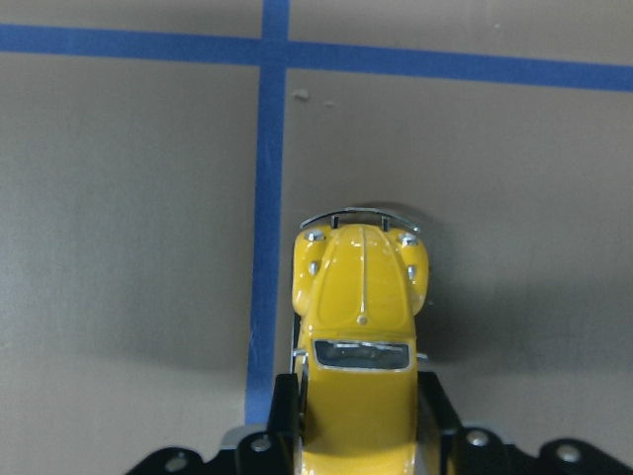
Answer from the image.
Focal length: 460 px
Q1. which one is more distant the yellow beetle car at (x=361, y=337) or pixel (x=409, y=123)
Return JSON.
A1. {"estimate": "pixel (x=409, y=123)"}

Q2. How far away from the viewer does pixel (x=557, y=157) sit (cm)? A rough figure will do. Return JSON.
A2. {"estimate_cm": 18}

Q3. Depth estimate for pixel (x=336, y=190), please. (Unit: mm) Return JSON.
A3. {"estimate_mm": 179}

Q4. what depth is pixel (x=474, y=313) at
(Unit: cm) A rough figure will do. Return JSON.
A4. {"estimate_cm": 18}

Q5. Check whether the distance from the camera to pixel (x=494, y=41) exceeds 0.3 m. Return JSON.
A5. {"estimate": false}

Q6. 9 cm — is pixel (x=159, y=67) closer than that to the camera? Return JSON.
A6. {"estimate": false}

